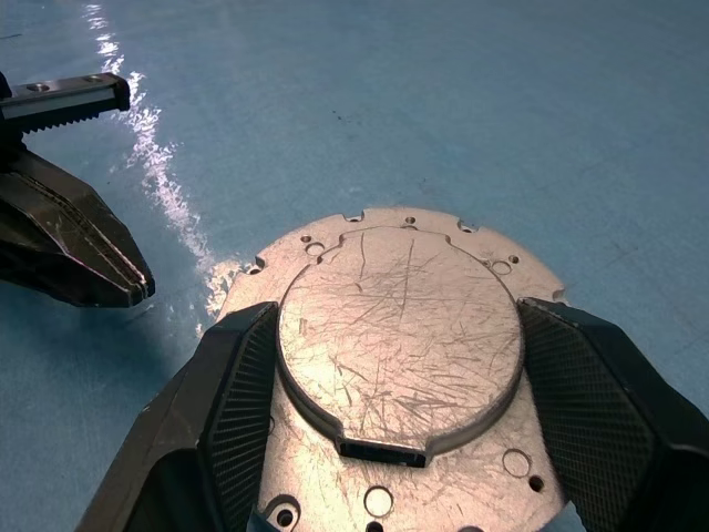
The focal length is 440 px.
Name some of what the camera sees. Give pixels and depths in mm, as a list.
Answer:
- closed lid [398,338]: 97 mm

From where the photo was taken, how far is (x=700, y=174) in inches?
7.76

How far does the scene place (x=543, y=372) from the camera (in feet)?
0.292

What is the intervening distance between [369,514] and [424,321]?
4.1 centimetres

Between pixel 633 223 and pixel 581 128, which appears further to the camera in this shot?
pixel 581 128

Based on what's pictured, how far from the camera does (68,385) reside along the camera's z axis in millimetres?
138

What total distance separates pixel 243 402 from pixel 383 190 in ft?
0.445

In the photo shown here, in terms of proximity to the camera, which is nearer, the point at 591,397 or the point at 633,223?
the point at 591,397

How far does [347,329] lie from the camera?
3.89 inches

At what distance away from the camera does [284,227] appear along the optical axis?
7.11 inches

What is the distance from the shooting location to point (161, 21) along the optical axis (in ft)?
1.036

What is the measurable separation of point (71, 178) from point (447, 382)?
11.7cm

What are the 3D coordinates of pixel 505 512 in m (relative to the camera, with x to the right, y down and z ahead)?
(0.028, 0.044, 0.076)

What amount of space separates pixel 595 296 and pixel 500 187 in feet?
0.207

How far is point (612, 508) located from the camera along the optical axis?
6.7 centimetres

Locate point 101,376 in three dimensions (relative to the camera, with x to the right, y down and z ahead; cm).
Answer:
(-8.0, 3.5, 13.9)

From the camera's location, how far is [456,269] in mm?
110

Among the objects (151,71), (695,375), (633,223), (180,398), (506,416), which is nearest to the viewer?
(180,398)
